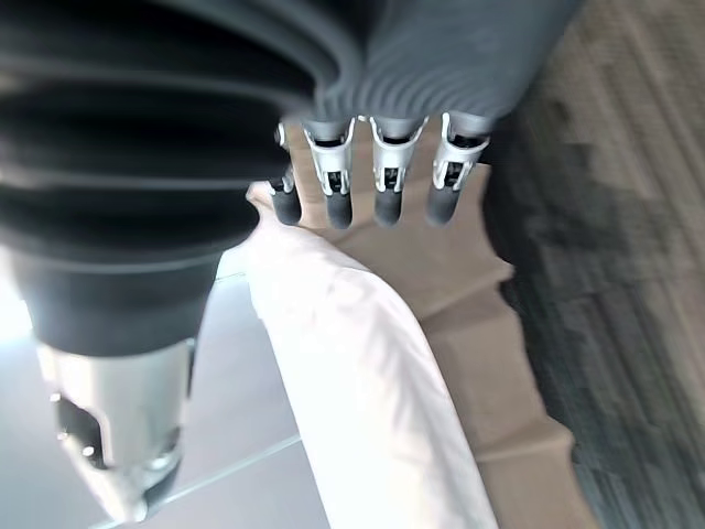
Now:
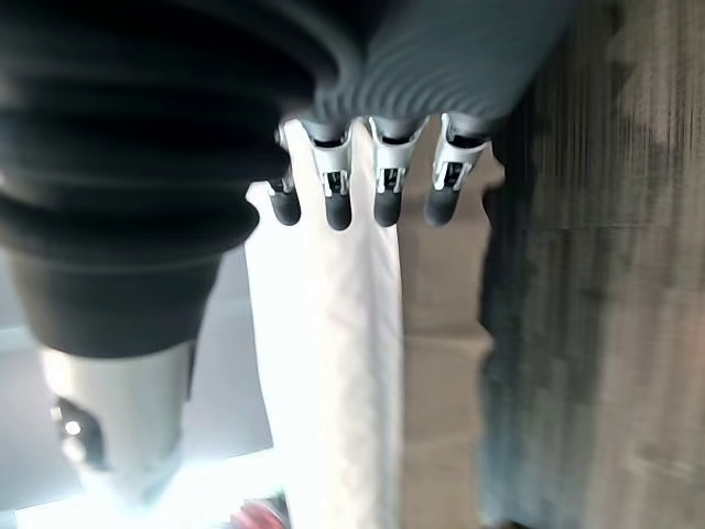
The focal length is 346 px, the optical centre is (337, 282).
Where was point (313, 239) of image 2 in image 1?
[355, 381]
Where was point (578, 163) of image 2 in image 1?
[577, 231]
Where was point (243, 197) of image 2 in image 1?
on the gripper
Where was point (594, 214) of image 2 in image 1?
[614, 273]
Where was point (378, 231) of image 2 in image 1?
[414, 358]
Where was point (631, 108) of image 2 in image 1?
[606, 177]
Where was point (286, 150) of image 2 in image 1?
on the gripper
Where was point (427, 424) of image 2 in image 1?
out of view
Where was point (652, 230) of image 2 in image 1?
[680, 276]
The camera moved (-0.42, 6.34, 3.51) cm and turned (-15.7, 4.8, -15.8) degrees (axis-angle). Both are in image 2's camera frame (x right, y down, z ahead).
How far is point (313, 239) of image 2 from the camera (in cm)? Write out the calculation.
Match in image 1: (355, 381)
Lens distortion: small
With the camera's turn undone = (355, 381) rotated by (15.7, -4.8, 15.8) degrees = (312, 282)
Disparity in y = 282 - 239 = 43 px
Pixels from centre = 282 - 282 = 0 px
Depth = (focal length * move down - pixels from centre * move ahead) / disparity = (346 * 6.34 - 0 * 3.51) / 43 = (2193.64 - 0) / 43 = 2193.64 / 43 = 51.0 cm
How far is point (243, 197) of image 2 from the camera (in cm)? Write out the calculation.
Match in image 1: it moves with the camera, so can't triangulate
Estimated depth ≈ 7.4 cm
